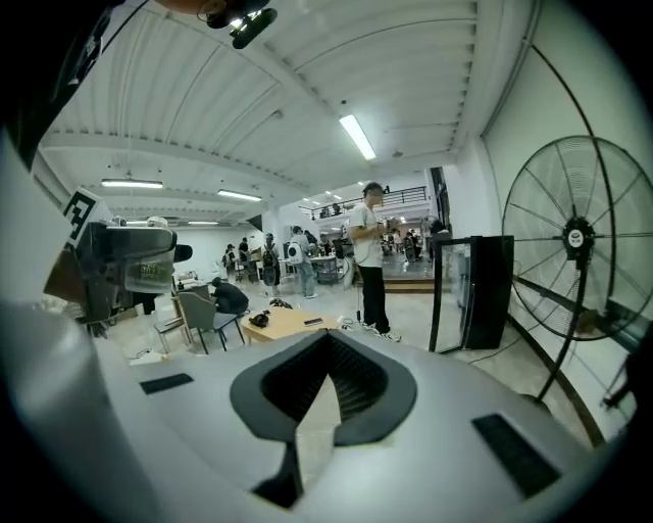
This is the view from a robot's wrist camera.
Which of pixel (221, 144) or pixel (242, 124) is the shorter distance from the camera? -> Pixel (242, 124).
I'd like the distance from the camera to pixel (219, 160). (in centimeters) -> 238 centimeters.
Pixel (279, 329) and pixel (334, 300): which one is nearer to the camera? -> Pixel (279, 329).
